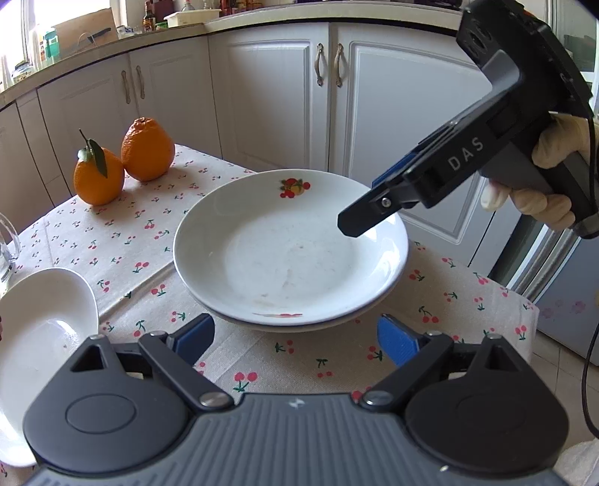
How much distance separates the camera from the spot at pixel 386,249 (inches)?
Approximately 7.6 inches.

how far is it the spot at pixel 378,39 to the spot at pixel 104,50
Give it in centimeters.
Roughly 90.6 centimeters in a straight line.

